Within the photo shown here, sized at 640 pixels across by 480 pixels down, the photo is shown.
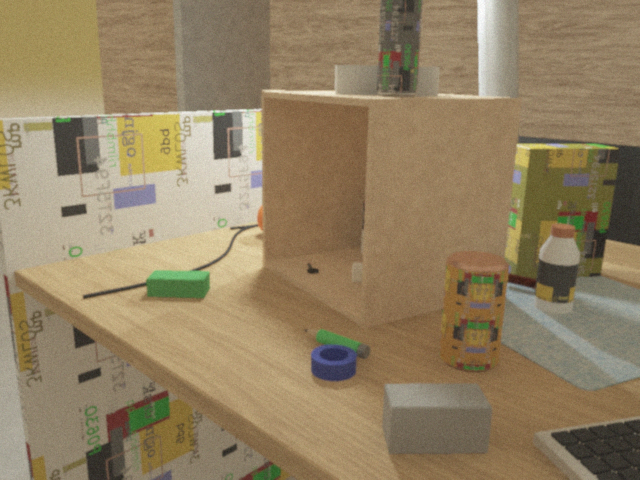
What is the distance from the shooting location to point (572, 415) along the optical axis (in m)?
0.571

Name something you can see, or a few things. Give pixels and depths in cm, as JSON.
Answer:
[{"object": "marker", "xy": [339, 340], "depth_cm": 68.9}, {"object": "block", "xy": [178, 284], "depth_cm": 84.2}]

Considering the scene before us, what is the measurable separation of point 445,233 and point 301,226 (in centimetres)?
29.2

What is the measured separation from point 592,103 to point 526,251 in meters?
3.144

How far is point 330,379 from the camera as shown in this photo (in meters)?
0.625

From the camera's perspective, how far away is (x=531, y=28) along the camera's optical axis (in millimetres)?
3719

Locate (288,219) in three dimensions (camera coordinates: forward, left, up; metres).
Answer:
(0.987, 0.052, 0.034)

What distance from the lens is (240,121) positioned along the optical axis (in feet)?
3.974

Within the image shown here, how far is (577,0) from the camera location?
355.9 cm

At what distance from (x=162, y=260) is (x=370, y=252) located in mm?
438

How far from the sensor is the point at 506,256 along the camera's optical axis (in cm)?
97.5

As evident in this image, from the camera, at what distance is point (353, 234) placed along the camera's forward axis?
106.6cm

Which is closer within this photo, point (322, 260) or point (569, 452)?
point (569, 452)

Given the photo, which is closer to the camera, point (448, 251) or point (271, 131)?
point (448, 251)

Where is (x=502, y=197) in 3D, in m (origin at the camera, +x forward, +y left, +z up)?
(0.832, -0.256, 0.060)

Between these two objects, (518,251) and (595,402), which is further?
(518,251)

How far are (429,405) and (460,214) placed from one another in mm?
359

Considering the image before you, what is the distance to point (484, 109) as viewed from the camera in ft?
2.537
